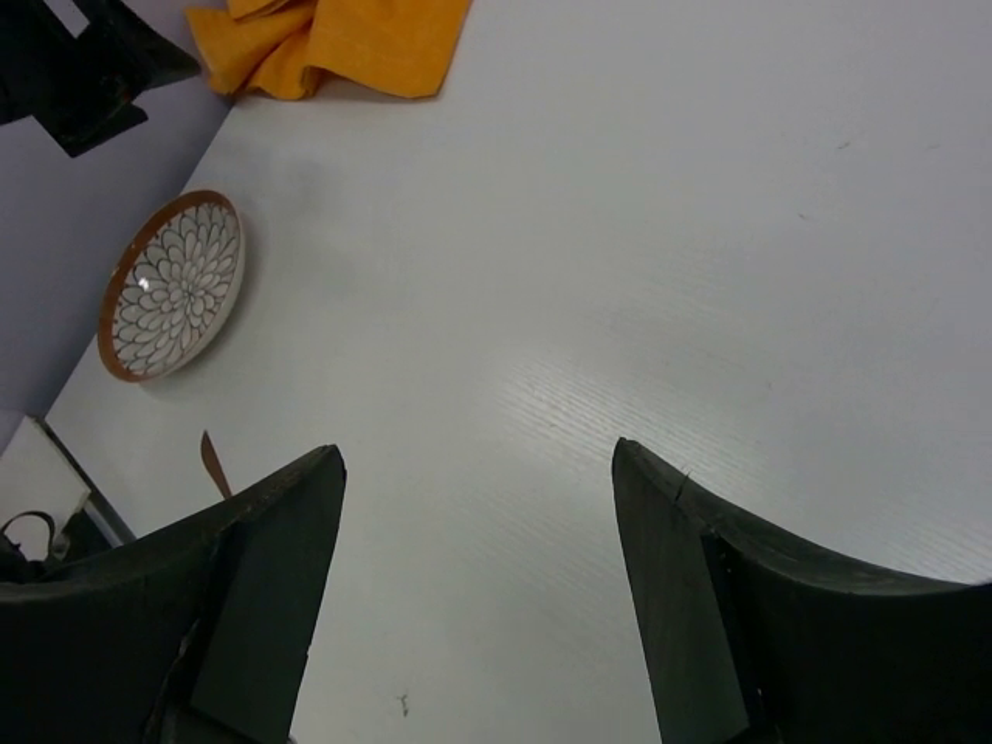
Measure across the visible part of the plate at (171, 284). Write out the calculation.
Physical size ≈ 20.0 cm
Opposite edges: (127, 381), (221, 194)
Size in the image = √((221 - 127)² + (381 - 194)²) = 209 px
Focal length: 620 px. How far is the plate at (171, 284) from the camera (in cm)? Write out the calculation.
Depth = focal length × physical size / size in the image = 620 × 20.0 / 209 = 59.3 cm
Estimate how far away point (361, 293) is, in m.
0.506
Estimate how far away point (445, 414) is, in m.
0.430
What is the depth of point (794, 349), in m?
0.335
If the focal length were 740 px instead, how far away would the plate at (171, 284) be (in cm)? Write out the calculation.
Depth = focal length × physical size / size in the image = 740 × 20.0 / 209 = 70.8 cm
